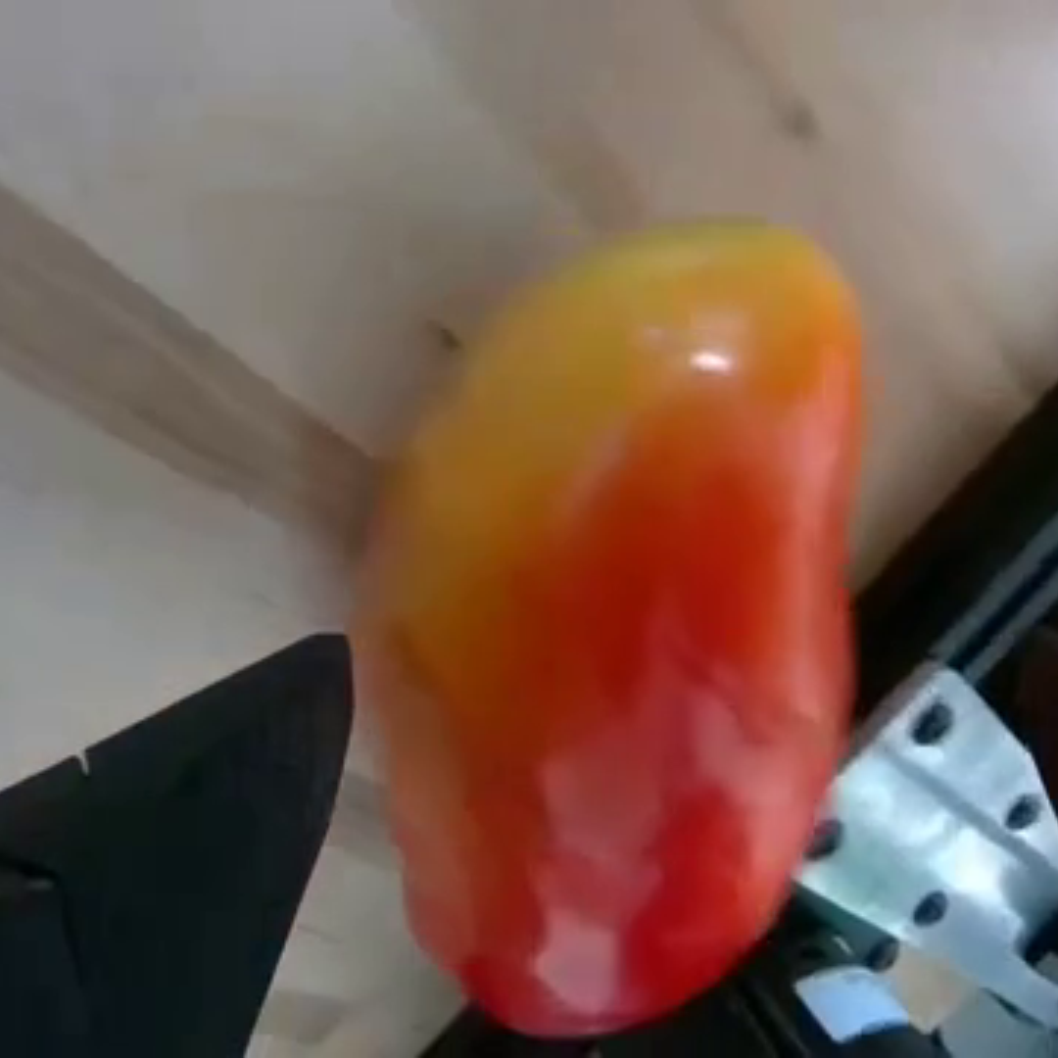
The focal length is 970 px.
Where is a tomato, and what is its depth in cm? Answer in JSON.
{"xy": [603, 603], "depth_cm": 9.5}
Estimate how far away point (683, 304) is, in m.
0.090
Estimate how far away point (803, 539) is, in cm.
9.7
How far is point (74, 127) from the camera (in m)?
0.097
